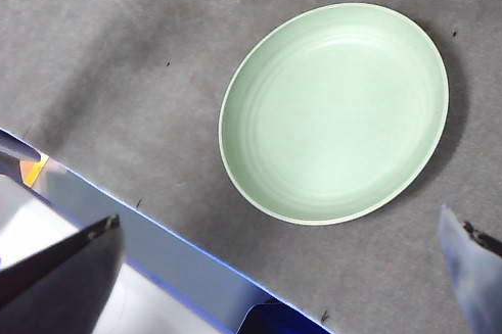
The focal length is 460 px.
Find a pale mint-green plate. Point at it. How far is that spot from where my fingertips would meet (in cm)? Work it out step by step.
Where the fingertips would meet: pixel (285, 227), depth ≈ 13.4 cm
Pale mint-green plate: pixel (333, 116), depth ≈ 39.7 cm
Forward = object depth - fingertip depth = 39.7 - 13.4 = 26.3 cm
Right of the fingertips ≈ 4.1 cm
Down from the fingertips ≈ -4.5 cm
Total distance = √(forward² + right² + down²) = √(26.3² + 4.1² + (-4.5)²) = 27.0 cm
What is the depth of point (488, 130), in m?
0.342
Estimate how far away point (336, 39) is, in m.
0.422
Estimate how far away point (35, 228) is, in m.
0.500
